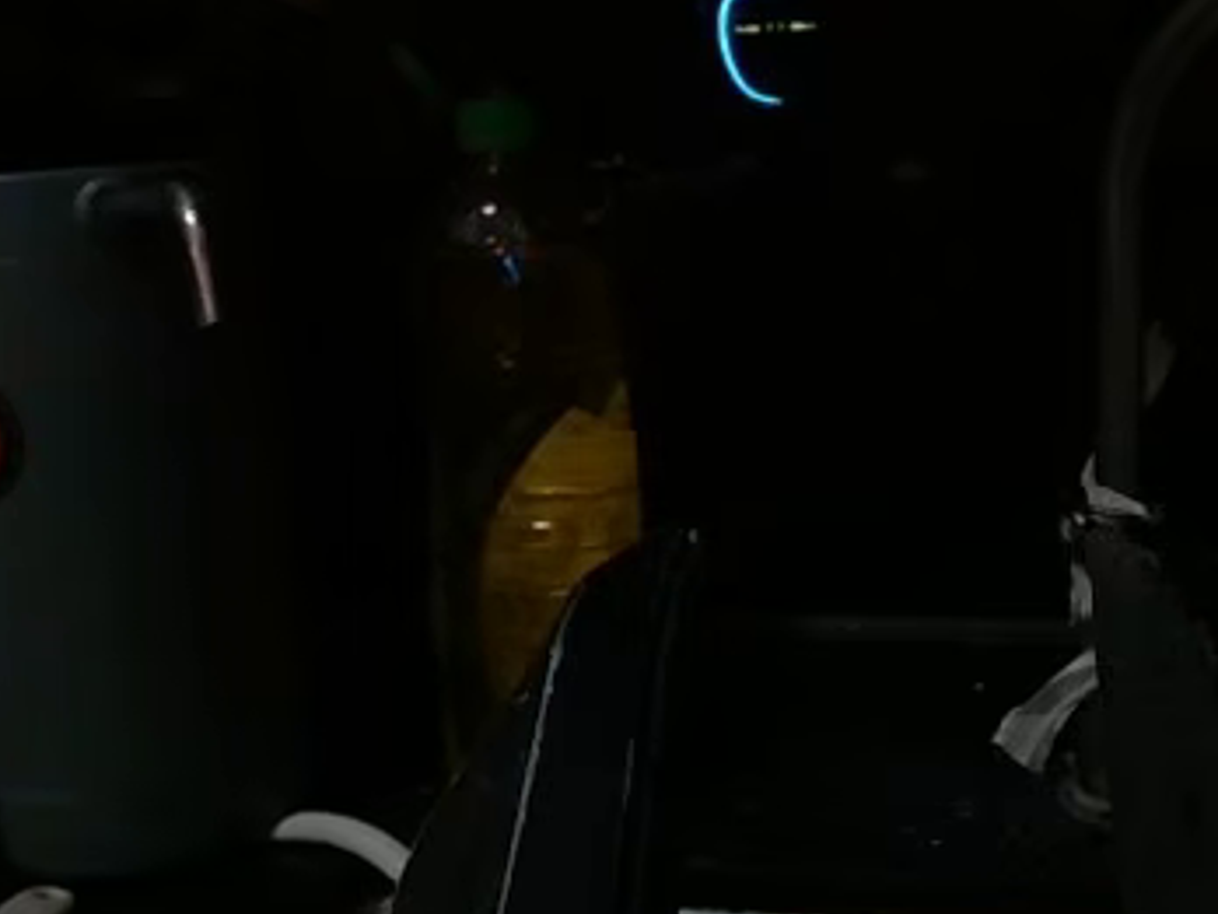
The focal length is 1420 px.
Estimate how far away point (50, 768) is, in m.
0.469
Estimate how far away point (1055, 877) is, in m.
0.464
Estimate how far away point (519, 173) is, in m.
0.484
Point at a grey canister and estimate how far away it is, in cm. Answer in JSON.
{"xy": [64, 348], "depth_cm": 44.7}
